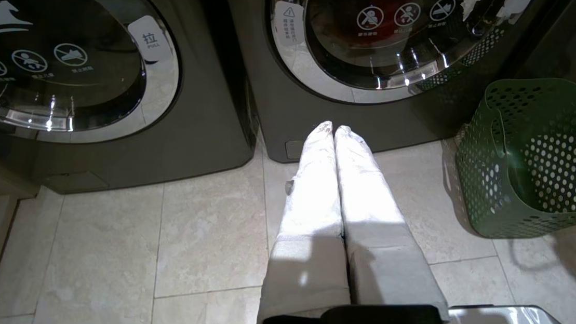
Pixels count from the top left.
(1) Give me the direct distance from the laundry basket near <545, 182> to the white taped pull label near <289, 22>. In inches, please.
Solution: around 34.4 in
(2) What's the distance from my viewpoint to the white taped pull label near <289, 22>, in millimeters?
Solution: around 652 mm
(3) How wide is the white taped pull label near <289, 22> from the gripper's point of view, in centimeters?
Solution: around 5.4 cm
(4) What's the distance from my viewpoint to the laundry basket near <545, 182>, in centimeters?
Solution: around 98.2 cm
